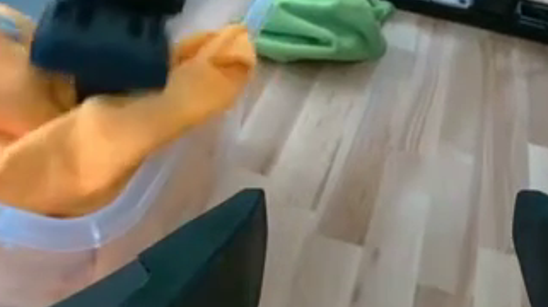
| left or right from the jaws to the orange towel at pixel (38, 152) | left |
| end effector advance needed to reach the orange towel at pixel (38, 152) | 13.6 centimetres |
